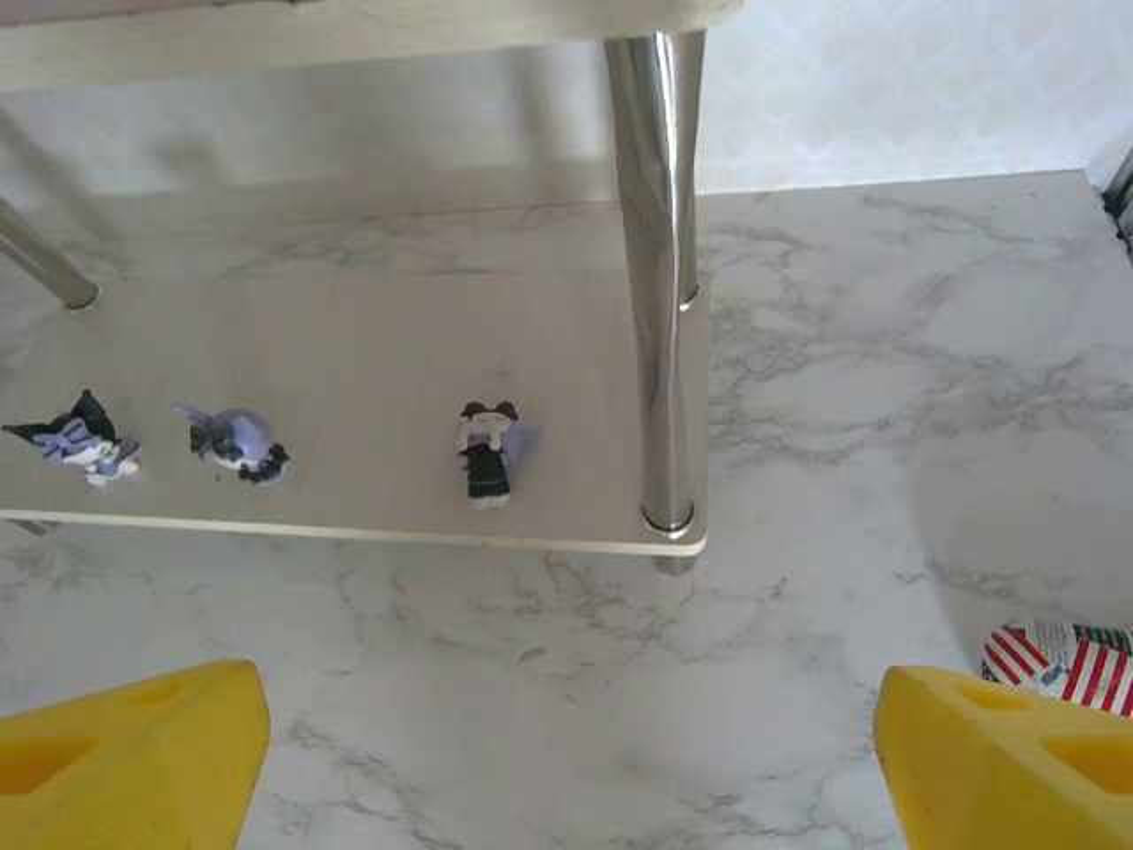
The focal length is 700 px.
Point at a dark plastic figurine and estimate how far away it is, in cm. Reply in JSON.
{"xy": [80, 438], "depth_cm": 40.7}
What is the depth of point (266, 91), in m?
0.538
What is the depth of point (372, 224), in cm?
63.9
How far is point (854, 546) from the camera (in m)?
0.421
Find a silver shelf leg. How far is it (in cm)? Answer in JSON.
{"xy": [655, 69], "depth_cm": 15.6}
